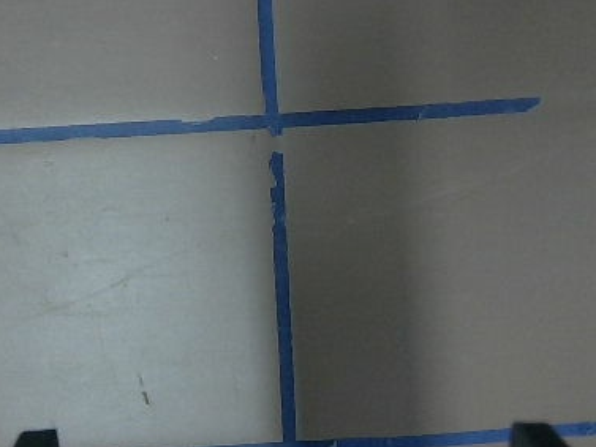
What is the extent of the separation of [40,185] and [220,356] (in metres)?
0.178

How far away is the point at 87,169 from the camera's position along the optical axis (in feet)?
1.644

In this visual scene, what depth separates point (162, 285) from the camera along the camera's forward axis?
52.1cm

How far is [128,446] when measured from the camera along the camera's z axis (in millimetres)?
539

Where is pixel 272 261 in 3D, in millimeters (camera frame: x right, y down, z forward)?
(-18, 27, 526)

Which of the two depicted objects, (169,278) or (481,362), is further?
(481,362)

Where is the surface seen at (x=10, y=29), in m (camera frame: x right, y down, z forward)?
(-0.196, -0.133, 0.479)

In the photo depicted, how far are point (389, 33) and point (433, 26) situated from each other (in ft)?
0.101

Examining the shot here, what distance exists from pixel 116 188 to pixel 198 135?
0.227 feet

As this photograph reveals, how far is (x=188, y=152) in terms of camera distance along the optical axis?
1.662ft

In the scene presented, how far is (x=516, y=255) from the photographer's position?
0.544 m

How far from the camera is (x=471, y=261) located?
0.542 meters

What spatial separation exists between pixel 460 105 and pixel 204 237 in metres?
0.202

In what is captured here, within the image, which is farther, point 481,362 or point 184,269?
point 481,362

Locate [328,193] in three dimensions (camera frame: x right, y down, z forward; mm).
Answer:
(21, -21, 522)

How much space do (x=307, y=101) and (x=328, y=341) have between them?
17.4 centimetres

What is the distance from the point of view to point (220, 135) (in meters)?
0.507

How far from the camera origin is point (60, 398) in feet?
1.730

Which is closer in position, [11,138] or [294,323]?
[11,138]

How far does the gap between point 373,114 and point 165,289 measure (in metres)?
0.193

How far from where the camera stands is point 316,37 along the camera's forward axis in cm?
50.2
